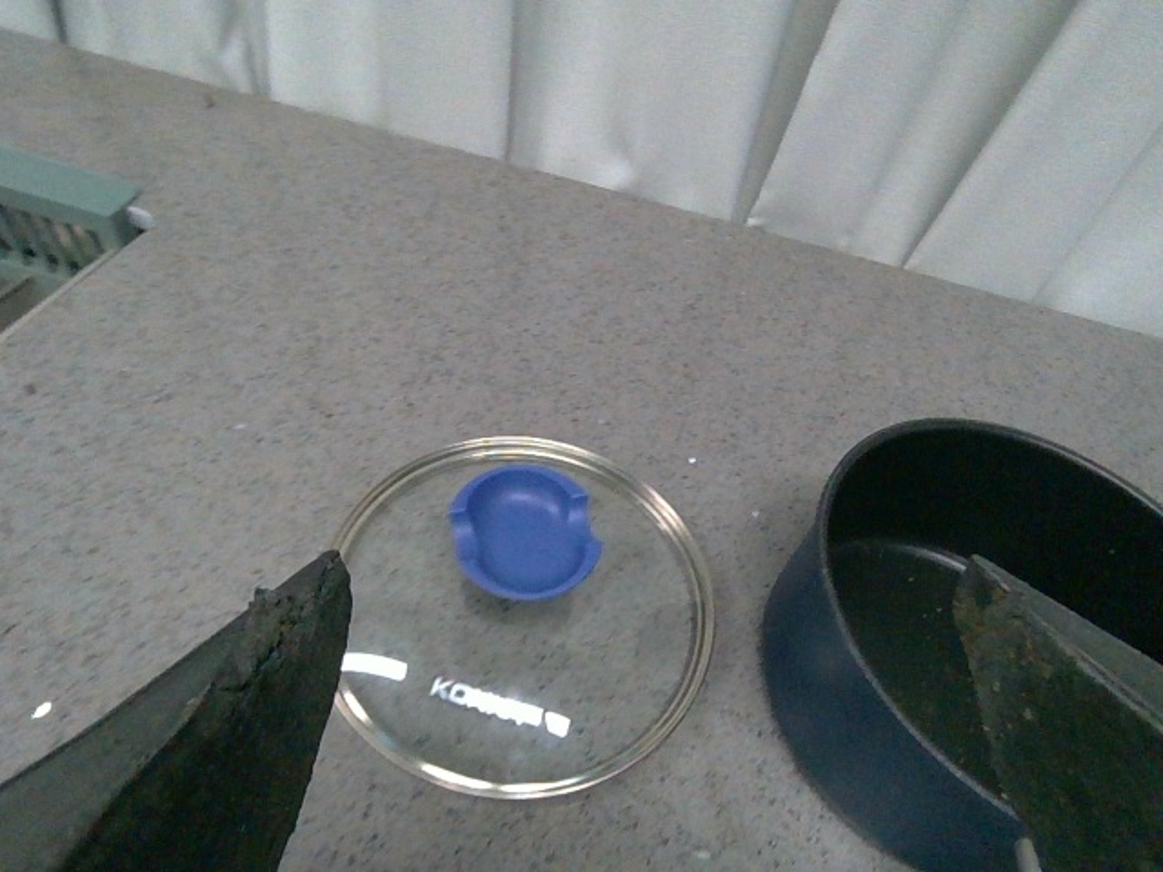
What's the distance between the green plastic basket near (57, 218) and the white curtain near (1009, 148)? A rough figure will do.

62 centimeters

